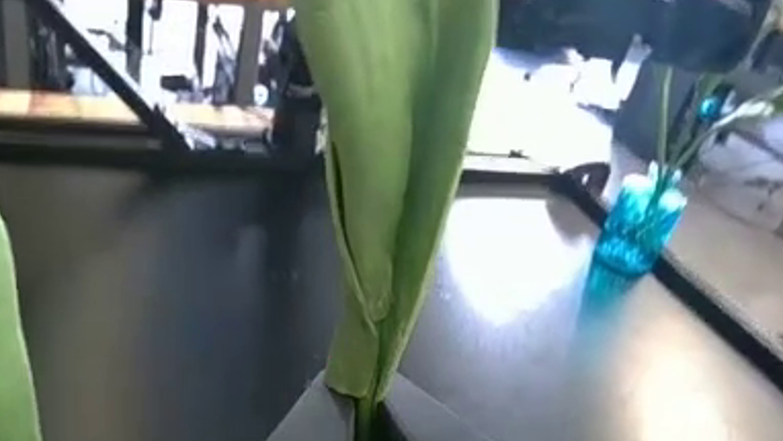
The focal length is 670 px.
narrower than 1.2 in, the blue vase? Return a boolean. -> False
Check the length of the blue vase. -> About 3.9 in
